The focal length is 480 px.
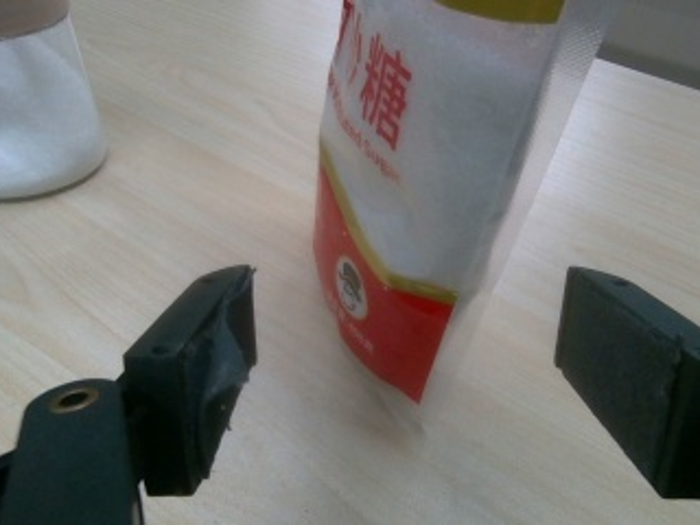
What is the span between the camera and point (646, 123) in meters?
0.38

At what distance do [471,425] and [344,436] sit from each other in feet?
0.15

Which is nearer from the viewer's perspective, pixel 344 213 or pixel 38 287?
pixel 344 213

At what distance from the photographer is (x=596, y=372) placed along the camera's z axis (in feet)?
0.28

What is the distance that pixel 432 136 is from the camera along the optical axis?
10.9cm

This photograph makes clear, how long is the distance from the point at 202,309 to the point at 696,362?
2.96 inches

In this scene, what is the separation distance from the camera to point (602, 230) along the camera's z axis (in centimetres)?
26.7

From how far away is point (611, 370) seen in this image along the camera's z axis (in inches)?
3.25

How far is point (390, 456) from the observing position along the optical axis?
0.524 ft

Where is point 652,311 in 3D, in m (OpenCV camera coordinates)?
(0.050, 0.008, 0.077)

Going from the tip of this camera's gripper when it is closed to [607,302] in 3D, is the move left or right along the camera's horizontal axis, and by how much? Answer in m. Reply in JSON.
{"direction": "right", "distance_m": 0.034}

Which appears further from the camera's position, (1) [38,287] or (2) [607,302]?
(1) [38,287]

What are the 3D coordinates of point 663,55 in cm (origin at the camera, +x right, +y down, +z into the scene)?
(92.8, -61.2, 137.3)

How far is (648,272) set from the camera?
9.67 inches

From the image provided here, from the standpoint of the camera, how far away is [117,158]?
26.9cm

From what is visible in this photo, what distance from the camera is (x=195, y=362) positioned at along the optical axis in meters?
0.07

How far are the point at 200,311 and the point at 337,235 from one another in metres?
0.09

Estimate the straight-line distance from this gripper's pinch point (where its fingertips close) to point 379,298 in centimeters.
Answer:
3.9

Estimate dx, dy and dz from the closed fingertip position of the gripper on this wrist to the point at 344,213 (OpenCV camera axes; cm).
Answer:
(-1.3, -2.2, 4.1)

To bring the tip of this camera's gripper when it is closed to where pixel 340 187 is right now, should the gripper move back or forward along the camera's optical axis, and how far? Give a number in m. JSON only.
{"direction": "forward", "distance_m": 0.040}

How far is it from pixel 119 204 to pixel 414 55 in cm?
19.0

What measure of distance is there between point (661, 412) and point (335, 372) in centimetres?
12.5

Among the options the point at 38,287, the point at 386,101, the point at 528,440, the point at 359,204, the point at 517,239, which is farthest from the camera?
the point at 517,239

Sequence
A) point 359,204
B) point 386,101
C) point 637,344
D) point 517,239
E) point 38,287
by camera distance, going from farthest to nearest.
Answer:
1. point 517,239
2. point 38,287
3. point 359,204
4. point 386,101
5. point 637,344

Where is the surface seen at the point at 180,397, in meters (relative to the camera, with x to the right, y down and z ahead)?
(-0.024, 0.019, 0.067)

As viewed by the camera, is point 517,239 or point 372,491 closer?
point 372,491

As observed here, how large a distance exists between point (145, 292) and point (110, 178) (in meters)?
0.09
